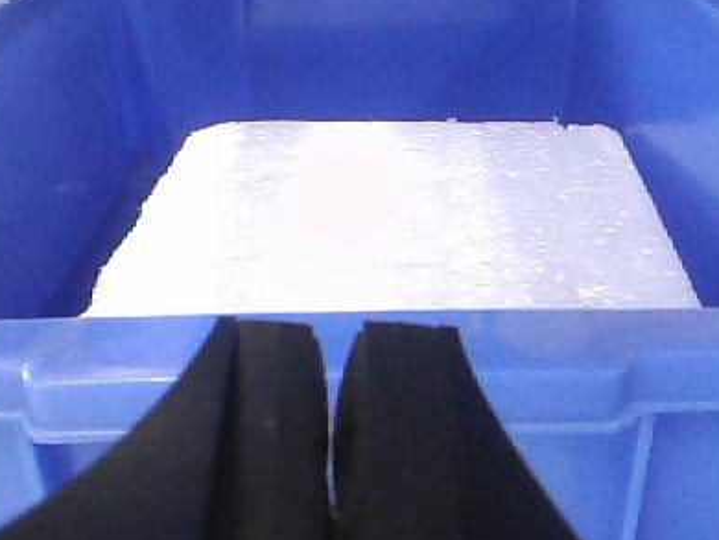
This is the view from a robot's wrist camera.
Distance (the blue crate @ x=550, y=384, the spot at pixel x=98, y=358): 3.5 in
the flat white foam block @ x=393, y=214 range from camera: 16.6 in
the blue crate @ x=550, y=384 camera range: 7.1 in
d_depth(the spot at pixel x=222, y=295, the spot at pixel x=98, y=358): 7.2 in
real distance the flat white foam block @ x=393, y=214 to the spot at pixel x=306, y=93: 9.2 in
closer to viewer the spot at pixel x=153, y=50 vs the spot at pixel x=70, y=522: The spot at pixel x=70, y=522
